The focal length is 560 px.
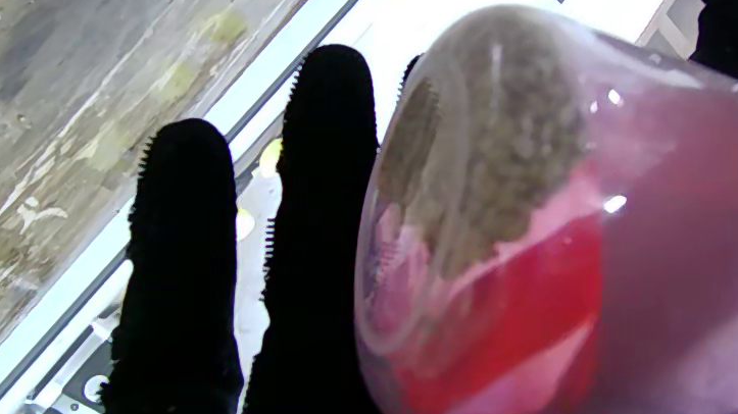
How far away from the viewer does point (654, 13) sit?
28.67 inches

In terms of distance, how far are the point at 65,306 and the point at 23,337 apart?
3.4 cm

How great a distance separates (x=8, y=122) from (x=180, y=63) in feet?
0.421

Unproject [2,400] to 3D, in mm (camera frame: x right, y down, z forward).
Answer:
(-288, 152, 510)

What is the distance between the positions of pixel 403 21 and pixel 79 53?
0.449 metres

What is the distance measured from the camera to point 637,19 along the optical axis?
71.7 cm

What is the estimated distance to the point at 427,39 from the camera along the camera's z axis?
626mm

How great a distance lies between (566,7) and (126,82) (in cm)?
58.2

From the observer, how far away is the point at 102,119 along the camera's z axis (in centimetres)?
29.4

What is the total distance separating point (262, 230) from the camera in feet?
1.891

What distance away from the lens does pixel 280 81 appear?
1.879 feet

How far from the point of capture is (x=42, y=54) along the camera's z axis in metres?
0.201

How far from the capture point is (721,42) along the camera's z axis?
14.8cm

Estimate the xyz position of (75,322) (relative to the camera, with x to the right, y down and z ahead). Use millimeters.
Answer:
(-243, 95, 524)

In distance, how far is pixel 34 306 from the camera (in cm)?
44.8

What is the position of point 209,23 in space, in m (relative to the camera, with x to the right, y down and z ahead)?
(-0.090, -0.105, 0.327)
